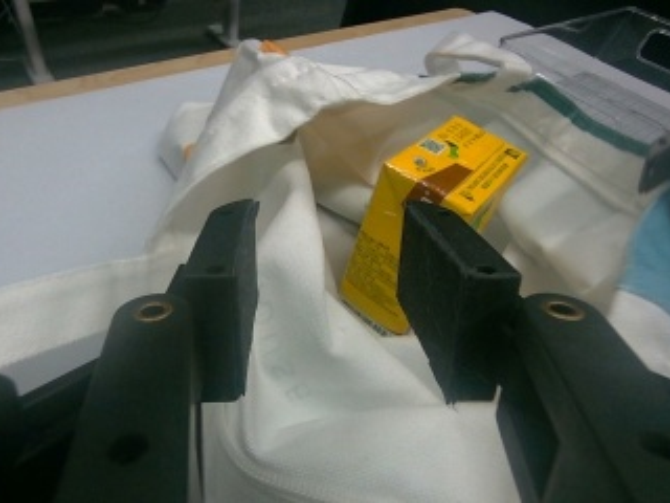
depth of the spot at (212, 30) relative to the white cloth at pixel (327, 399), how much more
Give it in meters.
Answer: 1.823
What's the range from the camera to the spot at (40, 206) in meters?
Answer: 0.275
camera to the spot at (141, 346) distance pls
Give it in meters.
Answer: 0.063
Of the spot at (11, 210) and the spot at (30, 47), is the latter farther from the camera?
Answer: yes
